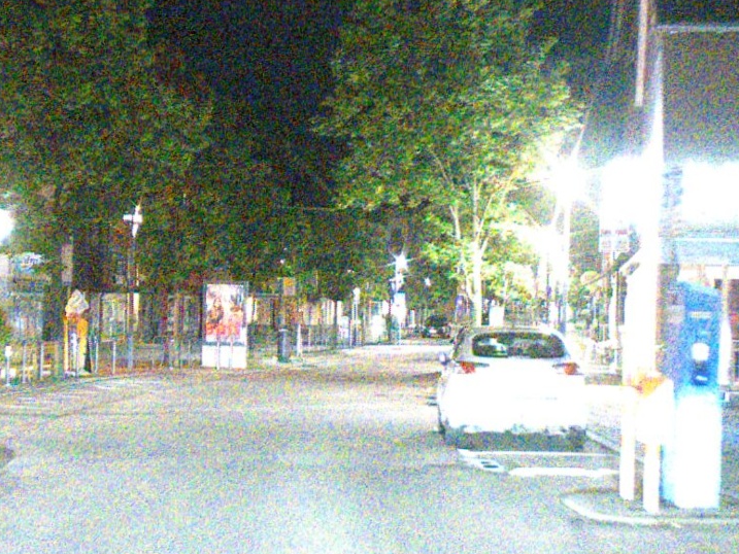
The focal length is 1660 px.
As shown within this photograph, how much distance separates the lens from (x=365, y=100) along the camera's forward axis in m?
36.9

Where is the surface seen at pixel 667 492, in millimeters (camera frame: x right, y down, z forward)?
(2466, 1703, 13851)

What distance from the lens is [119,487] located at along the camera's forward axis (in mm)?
15330

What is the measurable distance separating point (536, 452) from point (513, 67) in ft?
70.2

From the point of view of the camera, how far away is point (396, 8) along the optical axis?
130ft

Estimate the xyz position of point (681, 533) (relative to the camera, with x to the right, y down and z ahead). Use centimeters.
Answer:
(229, 180, 1227)

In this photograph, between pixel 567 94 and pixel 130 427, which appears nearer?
pixel 130 427

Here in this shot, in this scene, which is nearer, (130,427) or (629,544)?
(629,544)

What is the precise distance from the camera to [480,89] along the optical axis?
3583 centimetres

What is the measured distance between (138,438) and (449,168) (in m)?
17.8

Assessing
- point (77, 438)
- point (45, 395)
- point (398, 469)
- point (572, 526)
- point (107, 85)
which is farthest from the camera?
point (107, 85)

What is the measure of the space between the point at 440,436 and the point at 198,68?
32.3 m

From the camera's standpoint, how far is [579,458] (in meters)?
18.6

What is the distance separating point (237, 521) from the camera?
12.8m

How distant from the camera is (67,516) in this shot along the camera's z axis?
13119 millimetres

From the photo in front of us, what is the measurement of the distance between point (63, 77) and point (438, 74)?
349 inches

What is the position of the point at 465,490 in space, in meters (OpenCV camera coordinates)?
(0.87, 1.85, 15.09)

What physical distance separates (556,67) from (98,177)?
11.4 m

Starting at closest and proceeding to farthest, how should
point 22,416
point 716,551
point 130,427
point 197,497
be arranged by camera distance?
point 716,551 → point 197,497 → point 130,427 → point 22,416

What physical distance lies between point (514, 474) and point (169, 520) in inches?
197

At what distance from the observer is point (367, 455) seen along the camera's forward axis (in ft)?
62.8

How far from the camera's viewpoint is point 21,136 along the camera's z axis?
35.3m

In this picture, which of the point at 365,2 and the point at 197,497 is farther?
the point at 365,2
